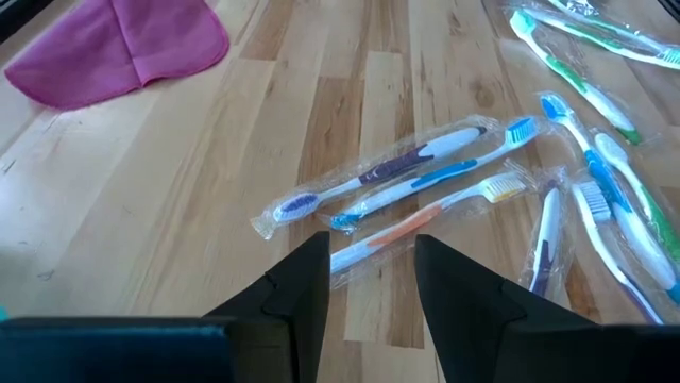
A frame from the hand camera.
The along-axis distance from the fingertips to the green-handled toothbrush at (612,152) works out to 15.3 cm.
In the end effector frame, the vertical misalignment between the approach axis and the blue-and-white toothbrush at (558,111) is 2.3 cm up.
Relative to the end effector, the blue-and-white toothbrush at (558,111) falls on the right.
To aim the arm at the magenta cloth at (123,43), jog it 22.4 cm to the left and 8.1 cm up.
Measured left/right from the fingertips, the green-handled toothbrush at (612,152) sits 19.1 cm to the right.
The remaining forward travel before the fingers are even with the blue-and-white toothbrush at (558,111) is 19.6 cm.
